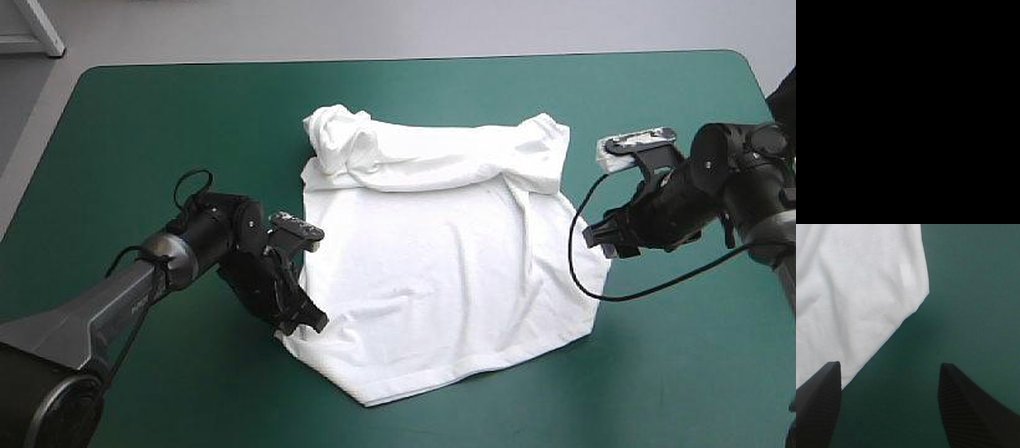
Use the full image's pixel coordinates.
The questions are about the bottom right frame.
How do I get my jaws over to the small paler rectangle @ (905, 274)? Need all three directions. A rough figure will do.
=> right: 2 cm, then up: 3 cm, then forward: 13 cm
